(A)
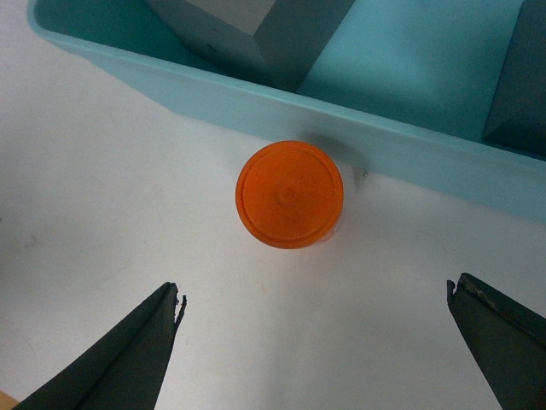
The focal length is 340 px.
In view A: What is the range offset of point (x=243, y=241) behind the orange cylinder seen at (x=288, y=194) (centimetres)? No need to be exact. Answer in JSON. {"result_cm": 8}
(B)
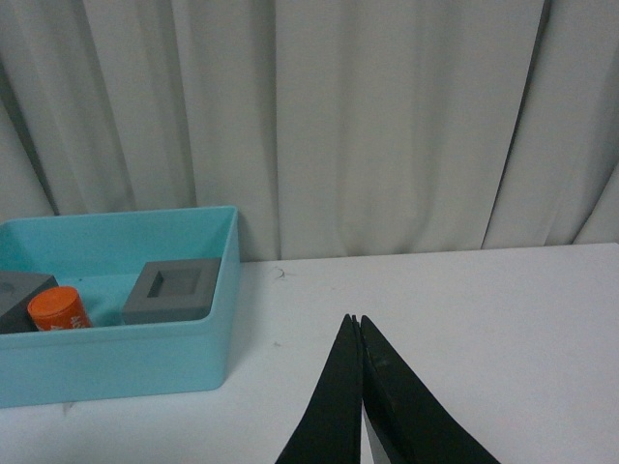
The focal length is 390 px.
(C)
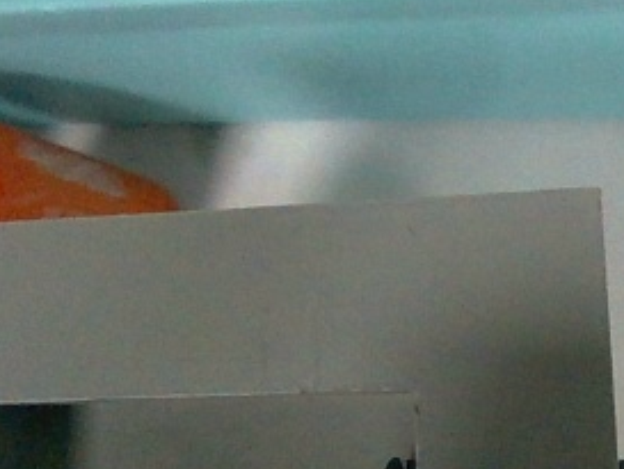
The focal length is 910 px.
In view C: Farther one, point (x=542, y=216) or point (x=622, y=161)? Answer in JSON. {"result": "point (x=622, y=161)"}
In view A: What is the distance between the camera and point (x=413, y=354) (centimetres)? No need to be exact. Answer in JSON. {"result_cm": 20}
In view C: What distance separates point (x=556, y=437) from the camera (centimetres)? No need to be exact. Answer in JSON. {"result_cm": 9}
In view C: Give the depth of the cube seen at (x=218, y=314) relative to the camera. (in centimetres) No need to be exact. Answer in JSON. {"result_cm": 10}
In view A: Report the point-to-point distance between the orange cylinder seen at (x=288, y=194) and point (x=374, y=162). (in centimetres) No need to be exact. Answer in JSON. {"result_cm": 6}
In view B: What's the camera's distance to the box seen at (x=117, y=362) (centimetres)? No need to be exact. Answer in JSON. {"result_cm": 36}
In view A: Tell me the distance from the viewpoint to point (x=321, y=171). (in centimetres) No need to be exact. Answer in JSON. {"result_cm": 14}
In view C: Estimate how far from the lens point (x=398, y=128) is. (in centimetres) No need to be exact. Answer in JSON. {"result_cm": 24}
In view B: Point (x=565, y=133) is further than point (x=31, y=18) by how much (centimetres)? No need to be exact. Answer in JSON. {"result_cm": 9}
